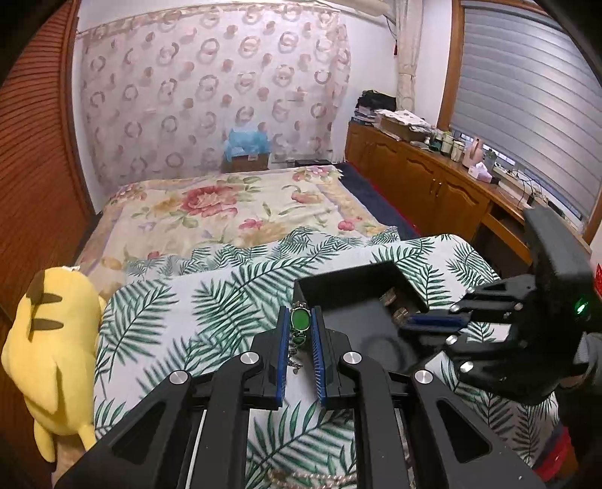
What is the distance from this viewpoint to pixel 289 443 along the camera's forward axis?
16.0cm

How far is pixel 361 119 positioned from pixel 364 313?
7.099 ft

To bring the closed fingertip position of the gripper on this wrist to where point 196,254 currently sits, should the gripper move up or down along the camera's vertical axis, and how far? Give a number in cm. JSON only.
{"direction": "up", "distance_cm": 4.0}

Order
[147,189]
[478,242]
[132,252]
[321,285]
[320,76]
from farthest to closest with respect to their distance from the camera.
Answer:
[320,76], [478,242], [147,189], [132,252], [321,285]

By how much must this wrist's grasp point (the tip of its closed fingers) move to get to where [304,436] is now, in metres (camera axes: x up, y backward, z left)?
(-0.133, -0.036, -0.004)

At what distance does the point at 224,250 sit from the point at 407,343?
619 millimetres

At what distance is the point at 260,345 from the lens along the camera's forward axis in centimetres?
9.1

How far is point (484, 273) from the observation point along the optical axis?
0.357 metres

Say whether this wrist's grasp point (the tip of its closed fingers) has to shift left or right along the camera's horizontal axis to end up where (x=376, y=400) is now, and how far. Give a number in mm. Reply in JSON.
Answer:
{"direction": "right", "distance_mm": 24}

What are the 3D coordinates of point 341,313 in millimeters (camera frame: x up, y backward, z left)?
(-70, -274, -49)

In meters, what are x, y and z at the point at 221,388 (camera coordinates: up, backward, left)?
(-0.043, -0.063, 0.026)

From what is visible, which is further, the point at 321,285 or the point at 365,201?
the point at 365,201

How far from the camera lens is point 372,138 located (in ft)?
5.792

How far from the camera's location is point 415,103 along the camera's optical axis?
1.600 m

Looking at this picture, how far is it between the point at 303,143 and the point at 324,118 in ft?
1.053

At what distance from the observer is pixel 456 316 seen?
0.156 m

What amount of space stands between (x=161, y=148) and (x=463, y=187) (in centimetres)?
222.8

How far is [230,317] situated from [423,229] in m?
1.596

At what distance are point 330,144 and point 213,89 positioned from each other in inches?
46.73

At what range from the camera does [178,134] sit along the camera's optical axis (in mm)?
1500

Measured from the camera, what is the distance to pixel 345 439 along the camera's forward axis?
6.49 inches

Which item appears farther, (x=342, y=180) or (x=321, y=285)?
(x=342, y=180)

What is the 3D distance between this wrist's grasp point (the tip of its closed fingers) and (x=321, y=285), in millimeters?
122

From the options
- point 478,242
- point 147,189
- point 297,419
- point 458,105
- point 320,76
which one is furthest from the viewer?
point 320,76

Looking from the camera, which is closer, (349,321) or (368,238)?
(349,321)

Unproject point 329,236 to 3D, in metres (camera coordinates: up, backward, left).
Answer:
(0.068, -0.799, -0.101)

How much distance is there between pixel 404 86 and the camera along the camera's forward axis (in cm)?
150.3
